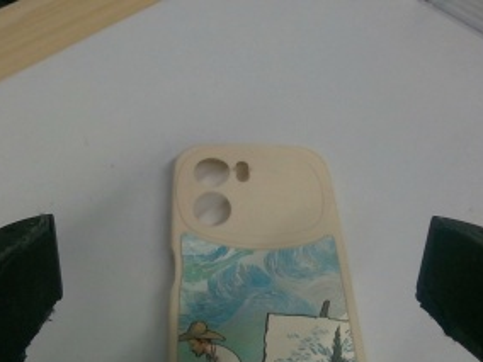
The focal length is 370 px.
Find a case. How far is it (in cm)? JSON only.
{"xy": [262, 281], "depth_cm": 16.1}
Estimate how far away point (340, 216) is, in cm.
19.3
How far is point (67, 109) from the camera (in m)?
0.215
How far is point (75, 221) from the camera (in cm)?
18.2
